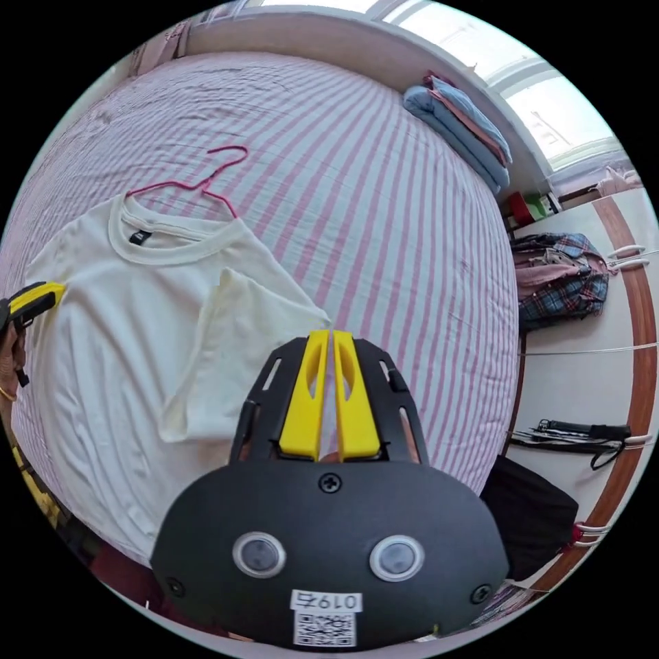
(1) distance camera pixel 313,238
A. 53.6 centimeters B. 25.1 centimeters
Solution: B. 25.1 centimeters
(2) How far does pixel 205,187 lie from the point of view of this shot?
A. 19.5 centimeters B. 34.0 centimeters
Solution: A. 19.5 centimeters
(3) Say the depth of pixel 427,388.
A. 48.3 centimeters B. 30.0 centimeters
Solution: B. 30.0 centimeters
